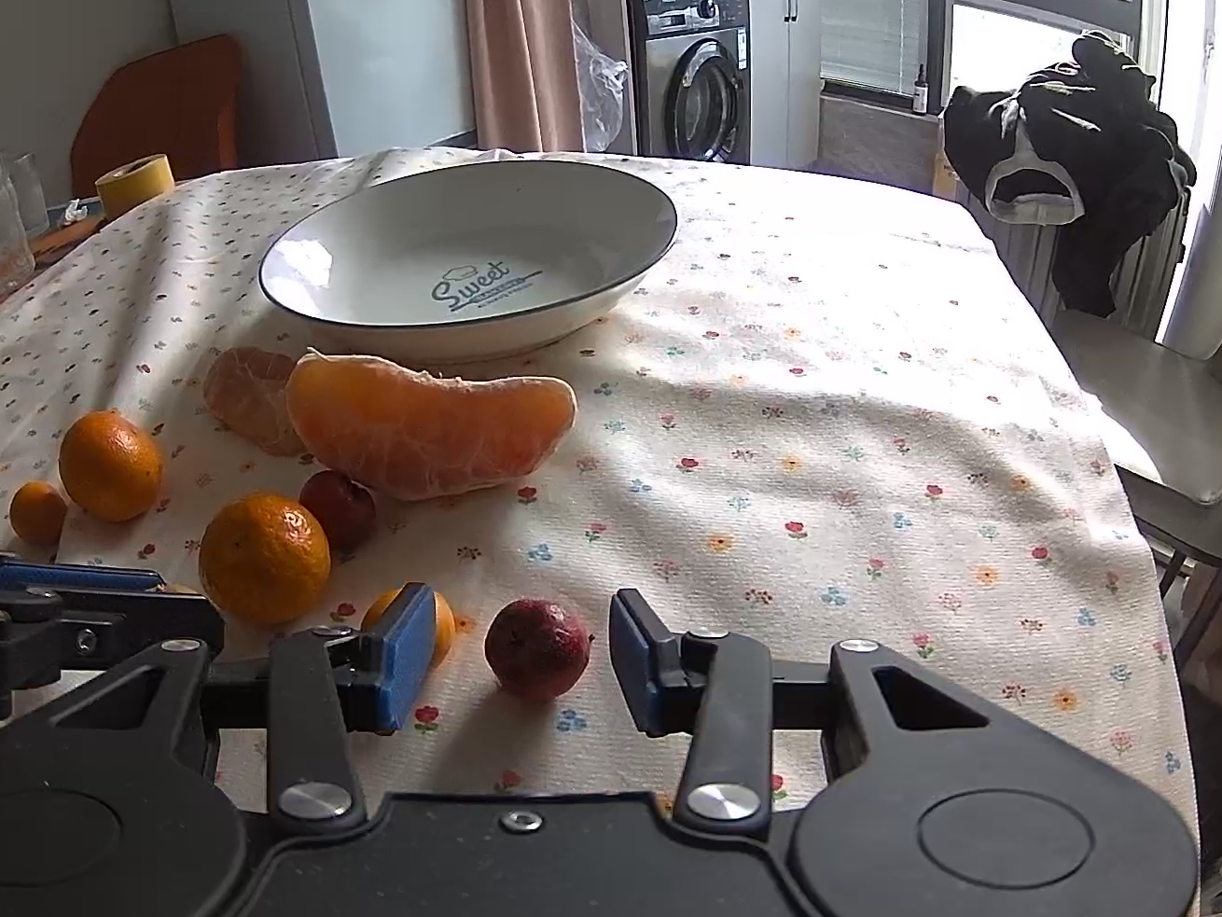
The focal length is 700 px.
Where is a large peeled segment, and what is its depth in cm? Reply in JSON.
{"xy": [409, 435], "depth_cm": 21.8}
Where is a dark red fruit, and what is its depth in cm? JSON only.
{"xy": [538, 645], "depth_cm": 16.2}
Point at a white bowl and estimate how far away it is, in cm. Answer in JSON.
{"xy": [471, 262], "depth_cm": 37.0}
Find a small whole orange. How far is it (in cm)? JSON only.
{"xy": [108, 460], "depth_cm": 22.1}
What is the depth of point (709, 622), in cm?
18.5
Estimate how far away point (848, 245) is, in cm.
35.7
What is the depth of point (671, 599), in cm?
19.2
